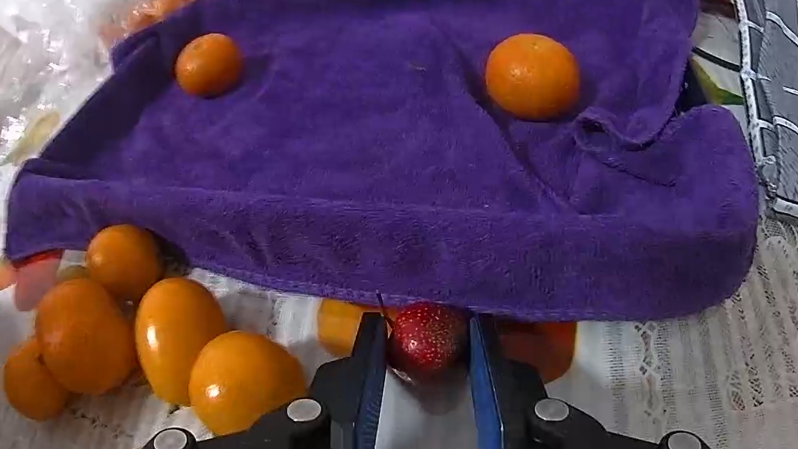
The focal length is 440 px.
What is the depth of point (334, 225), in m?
0.119
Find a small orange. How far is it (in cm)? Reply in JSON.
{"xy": [531, 71], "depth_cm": 16.5}
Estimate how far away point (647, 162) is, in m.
0.146
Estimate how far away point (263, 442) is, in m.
0.067
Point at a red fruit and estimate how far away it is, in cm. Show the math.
Pixel: (428, 335)
Opposite edges: (418, 378), (434, 304)
Apparent size = sqrt((434 - 418)^2 + (378 - 304)^2) = 76 px
True size ≈ 2.1 cm
Distance = focal length * true size / apparent size = 440 * 2.1 / 76 = 12.2 cm
